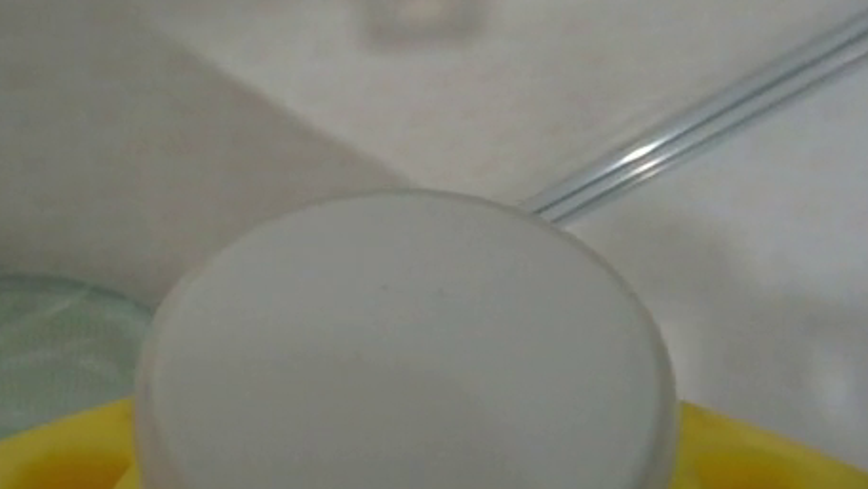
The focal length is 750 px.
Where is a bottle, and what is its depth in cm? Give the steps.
Position in the image: (408, 396)
Edge pixels: (136, 417), (676, 417)
Size in the image = 676 − 136 = 540 px
Physical size ≈ 4.0 cm
Depth = focal length × physical size / size in the image = 750 × 4.0 / 540 = 5.6 cm
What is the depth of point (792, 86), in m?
0.70
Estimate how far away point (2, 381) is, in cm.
30.4
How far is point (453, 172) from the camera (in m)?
0.70
